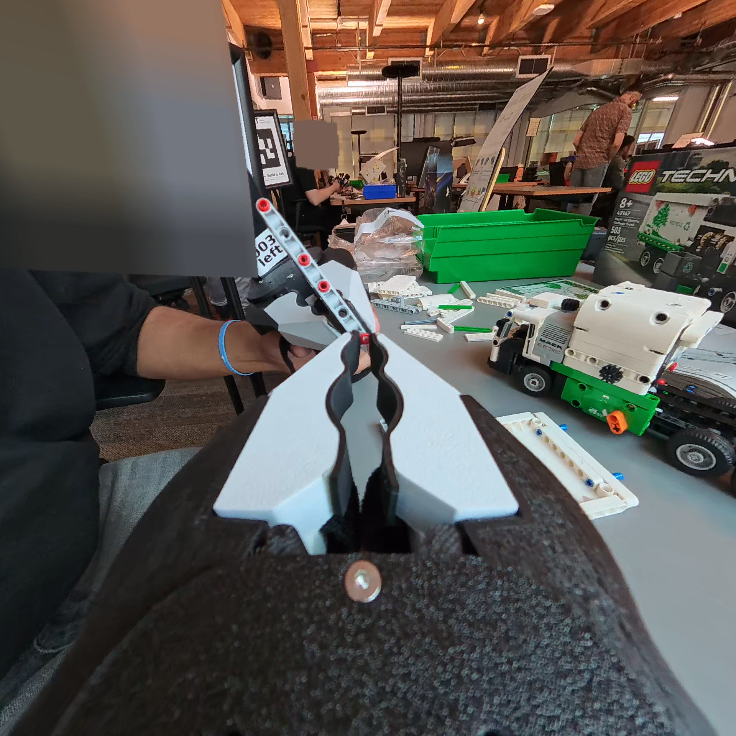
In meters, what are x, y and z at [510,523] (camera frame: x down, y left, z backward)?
(0.031, -0.029, -0.062)

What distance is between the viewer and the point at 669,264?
0.437 m

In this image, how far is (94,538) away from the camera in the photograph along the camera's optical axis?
1.001 feet

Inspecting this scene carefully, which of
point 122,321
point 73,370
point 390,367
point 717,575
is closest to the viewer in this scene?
point 390,367

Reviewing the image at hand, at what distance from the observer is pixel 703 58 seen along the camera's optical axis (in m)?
4.861

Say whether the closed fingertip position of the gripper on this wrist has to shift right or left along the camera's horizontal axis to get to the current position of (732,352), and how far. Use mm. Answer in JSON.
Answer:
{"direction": "right", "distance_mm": 375}

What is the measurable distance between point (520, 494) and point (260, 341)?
33.2 cm

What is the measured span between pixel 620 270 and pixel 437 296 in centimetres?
30.7

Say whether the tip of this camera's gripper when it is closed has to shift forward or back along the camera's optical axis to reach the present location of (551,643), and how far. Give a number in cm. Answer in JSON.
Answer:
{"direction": "back", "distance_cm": 10.9}

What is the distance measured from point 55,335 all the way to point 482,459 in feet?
1.282

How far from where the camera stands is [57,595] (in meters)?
0.254

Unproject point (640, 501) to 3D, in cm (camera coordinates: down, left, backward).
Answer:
(8.3, -16.9, -19.1)

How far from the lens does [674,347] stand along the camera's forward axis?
8.08 inches

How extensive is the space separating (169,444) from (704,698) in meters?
1.548

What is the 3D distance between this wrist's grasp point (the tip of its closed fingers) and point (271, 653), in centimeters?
12.3

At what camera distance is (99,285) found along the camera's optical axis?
0.339 m

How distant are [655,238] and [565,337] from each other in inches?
14.71

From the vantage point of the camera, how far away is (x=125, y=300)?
0.369 meters

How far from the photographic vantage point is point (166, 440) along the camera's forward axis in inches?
52.60

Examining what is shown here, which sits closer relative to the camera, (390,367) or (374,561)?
(374,561)

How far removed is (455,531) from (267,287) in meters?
0.232

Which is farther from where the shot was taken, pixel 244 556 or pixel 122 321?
pixel 122 321

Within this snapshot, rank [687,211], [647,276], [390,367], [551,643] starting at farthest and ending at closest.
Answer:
1. [647,276]
2. [687,211]
3. [390,367]
4. [551,643]

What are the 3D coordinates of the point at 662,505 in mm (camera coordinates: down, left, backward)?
(84, -180, -189)

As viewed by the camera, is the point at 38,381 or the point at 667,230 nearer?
the point at 38,381

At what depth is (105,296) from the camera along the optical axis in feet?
1.143

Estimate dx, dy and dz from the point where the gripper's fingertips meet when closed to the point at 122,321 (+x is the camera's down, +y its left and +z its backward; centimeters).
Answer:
(-3.9, 29.0, -21.3)
